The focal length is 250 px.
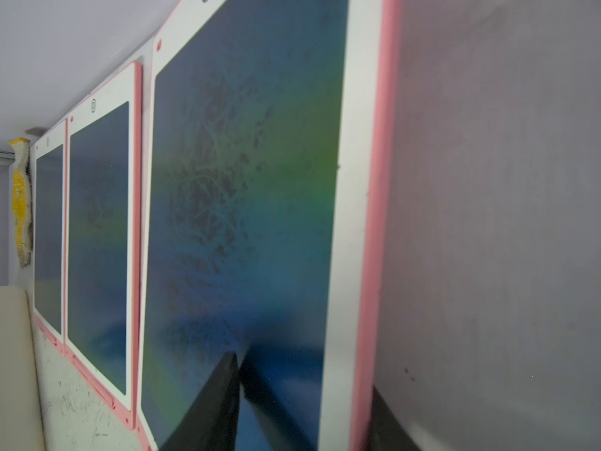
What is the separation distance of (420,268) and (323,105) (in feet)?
0.205

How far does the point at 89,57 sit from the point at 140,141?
174 millimetres

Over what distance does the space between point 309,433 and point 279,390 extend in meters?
0.015

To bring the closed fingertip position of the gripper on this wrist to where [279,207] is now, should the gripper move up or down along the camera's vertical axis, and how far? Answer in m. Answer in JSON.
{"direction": "up", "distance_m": 0.055}

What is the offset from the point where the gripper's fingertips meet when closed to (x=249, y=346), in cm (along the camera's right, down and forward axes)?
(-1.4, -0.5, 0.2)

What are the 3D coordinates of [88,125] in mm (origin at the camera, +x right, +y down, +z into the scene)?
(-220, -96, 246)

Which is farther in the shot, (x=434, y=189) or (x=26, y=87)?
(x=26, y=87)

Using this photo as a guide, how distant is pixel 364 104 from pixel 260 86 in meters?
0.042

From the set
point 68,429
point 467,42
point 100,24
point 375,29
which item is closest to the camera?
point 375,29

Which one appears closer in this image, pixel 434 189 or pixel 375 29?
pixel 375 29

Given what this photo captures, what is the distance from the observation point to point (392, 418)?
0.216 ft

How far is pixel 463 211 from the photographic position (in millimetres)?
86

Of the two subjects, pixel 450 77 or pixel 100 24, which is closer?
pixel 450 77

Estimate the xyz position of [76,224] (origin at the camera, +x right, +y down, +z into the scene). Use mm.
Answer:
(-257, -1, 273)

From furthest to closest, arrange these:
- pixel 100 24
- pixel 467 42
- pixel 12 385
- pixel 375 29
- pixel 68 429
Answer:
pixel 12 385
pixel 68 429
pixel 100 24
pixel 467 42
pixel 375 29

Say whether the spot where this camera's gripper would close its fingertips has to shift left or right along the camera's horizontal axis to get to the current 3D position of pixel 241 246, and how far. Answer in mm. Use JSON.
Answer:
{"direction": "left", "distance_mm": 18}

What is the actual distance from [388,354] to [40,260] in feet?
1.807

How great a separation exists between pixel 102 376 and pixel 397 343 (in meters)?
0.277

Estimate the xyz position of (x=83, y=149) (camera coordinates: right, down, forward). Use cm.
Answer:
(-23.1, -7.5, 25.4)

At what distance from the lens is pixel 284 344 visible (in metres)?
0.086

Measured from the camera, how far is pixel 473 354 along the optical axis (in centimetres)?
8.6

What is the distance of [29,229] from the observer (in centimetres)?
44.2

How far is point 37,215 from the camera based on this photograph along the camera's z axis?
0.410 meters

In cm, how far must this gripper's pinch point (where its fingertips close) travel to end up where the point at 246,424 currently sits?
2.9

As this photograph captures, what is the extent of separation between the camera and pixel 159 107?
0.155 metres

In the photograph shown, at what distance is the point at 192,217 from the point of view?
0.409 feet

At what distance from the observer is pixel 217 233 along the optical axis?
0.110 meters
